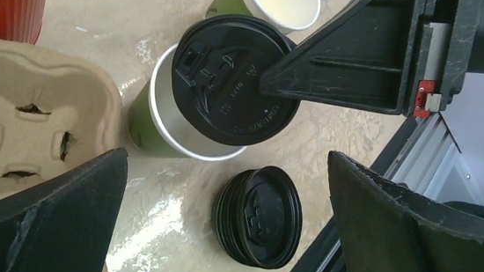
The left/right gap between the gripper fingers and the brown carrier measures 14.0 cm left.
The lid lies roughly 6.6 cm from the fingertips.
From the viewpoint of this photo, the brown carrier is 23.5 cm away.
